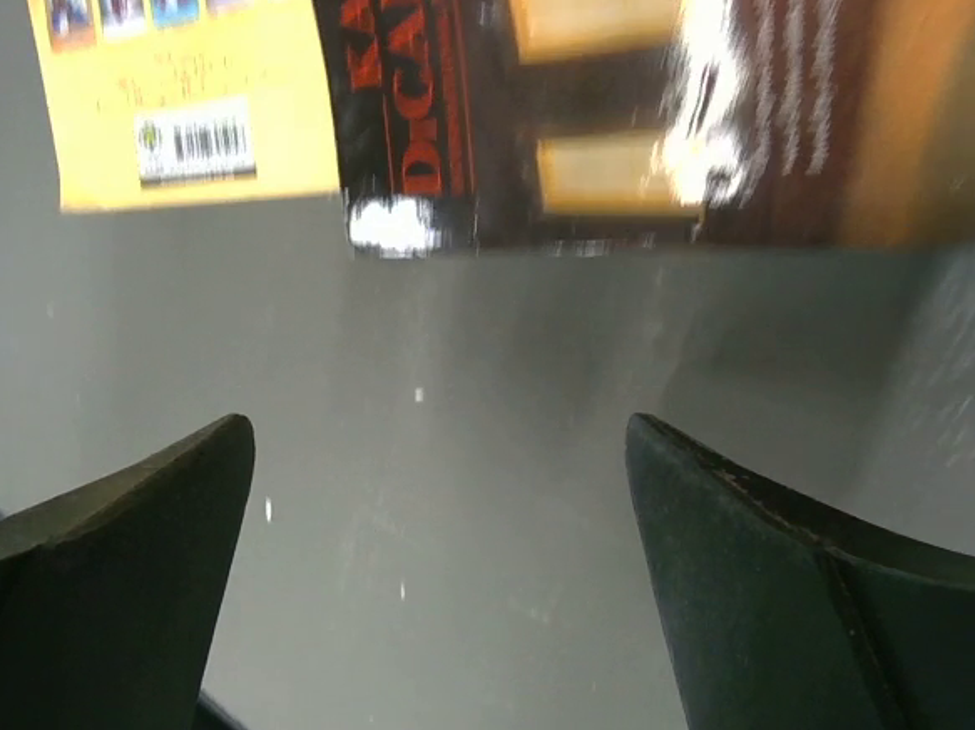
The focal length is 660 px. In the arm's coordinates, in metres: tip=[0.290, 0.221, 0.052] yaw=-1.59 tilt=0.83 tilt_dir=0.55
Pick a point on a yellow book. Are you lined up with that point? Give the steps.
Yellow book: at (178, 42)
Spot straight below the gripper: (508, 389)
Error right in the picture ≈ -0.112 m
Error up in the picture ≈ 0.099 m
Picture right, in the arm's axes = (cos(yaw), sin(yaw)) = (cos(-1.59), sin(-1.59)) = (-0.019, -1.000)
Picture up, in the arm's axes = (-sin(yaw), cos(yaw)) = (1.000, -0.019)
Move = error right * picture right + error up * picture up = -0.112 * (-0.019, -1.000) + 0.099 * (1.000, -0.019) = (0.101, 0.110) m
Target = tip + move = (0.290, 0.221) + (0.101, 0.110) = (0.391, 0.331) m
Length of the move = sqrt(0.101^2 + 0.110^2) = 0.149 m
Lined up (within 0.02 m)? 0.149 >= 0.02, so no
